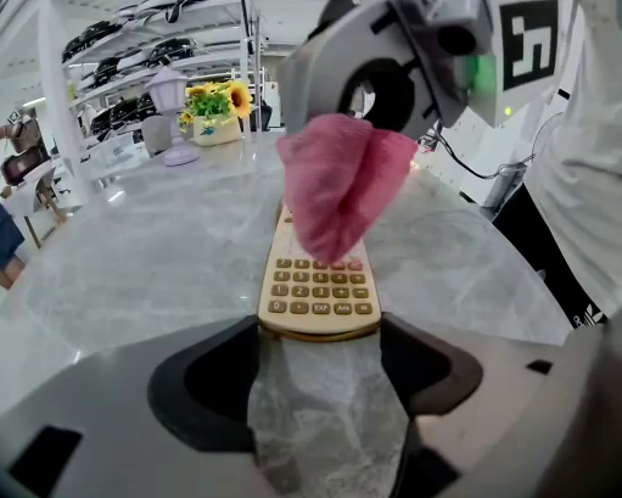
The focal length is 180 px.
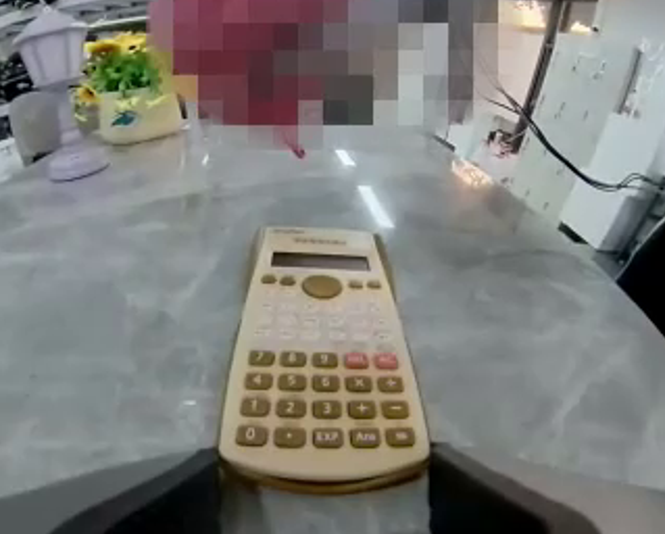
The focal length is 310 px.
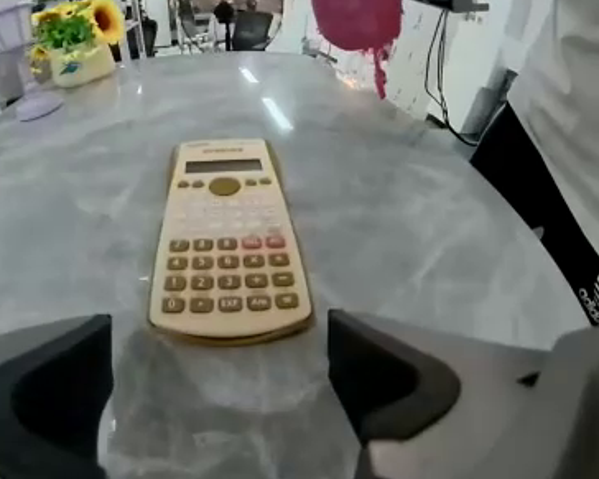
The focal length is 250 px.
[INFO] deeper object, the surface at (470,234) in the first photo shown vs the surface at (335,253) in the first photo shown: The surface at (470,234) in the first photo shown.
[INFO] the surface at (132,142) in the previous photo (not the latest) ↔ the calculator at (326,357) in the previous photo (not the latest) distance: 0.470 m.
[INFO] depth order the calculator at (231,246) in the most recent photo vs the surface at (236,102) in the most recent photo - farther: The surface at (236,102) in the most recent photo.
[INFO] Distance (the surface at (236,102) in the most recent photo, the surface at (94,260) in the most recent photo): 0.258 m.
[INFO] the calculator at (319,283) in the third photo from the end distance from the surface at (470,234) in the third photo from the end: 0.216 m.
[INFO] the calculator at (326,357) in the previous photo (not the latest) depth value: 0.118 m.
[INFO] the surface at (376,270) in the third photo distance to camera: 0.155 m.
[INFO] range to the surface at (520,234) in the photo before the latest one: 0.286 m.
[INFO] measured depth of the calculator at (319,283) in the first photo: 0.115 m.
